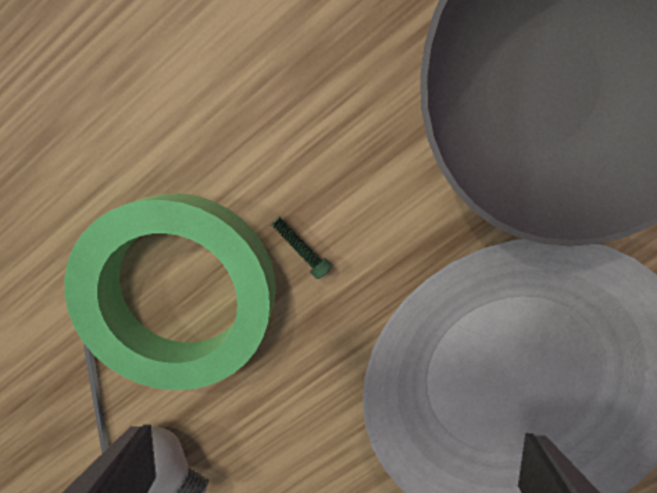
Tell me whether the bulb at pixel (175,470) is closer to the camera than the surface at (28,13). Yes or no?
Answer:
No
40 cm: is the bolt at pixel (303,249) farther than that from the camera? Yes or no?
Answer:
No
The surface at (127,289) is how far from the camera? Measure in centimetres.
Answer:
25.5 cm
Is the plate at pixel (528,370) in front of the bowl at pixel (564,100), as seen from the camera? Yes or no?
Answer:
No
